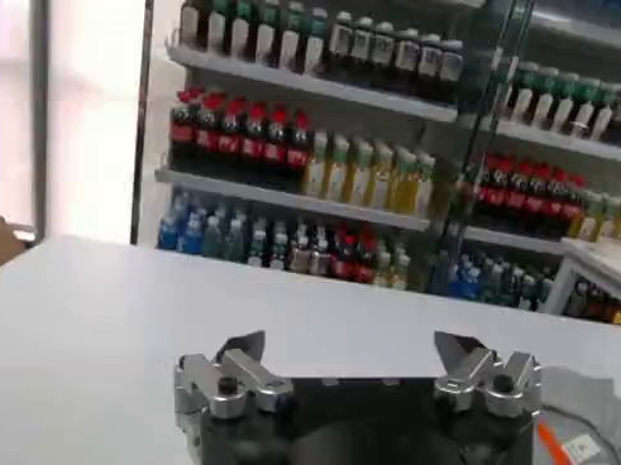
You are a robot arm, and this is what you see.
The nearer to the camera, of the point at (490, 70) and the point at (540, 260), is the point at (490, 70).
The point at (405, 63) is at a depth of 4.2 feet.
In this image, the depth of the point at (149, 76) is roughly 3.8 feet.
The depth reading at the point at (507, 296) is 4.9 feet.
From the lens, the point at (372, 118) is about 5.3 feet away.
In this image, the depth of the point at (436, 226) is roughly 4.4 feet.
